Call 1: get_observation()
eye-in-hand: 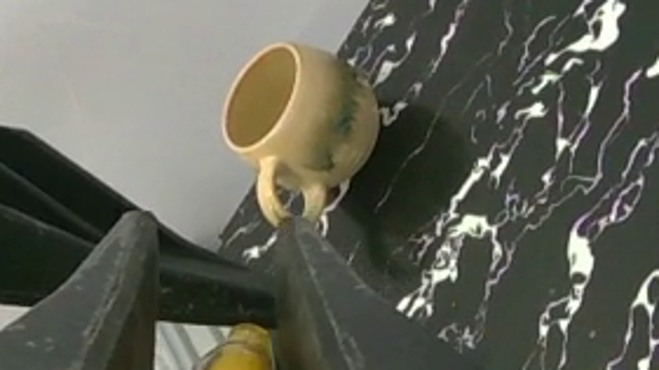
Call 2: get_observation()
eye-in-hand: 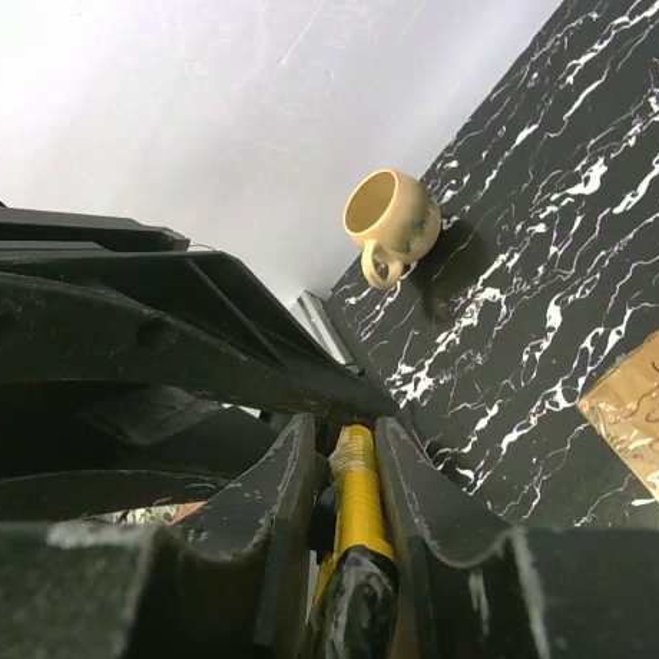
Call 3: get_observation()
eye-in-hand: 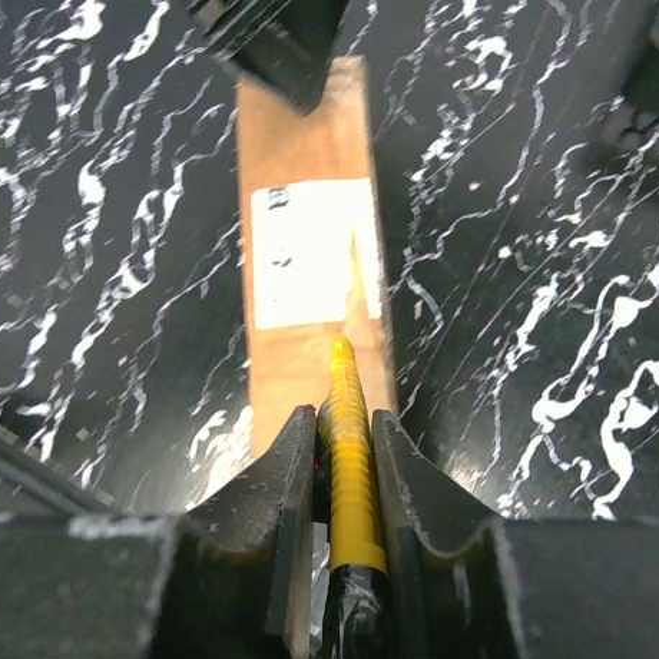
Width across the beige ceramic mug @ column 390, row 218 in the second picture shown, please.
Maybe 0.116 meters.

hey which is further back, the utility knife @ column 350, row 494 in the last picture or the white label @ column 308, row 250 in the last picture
Farther: the white label

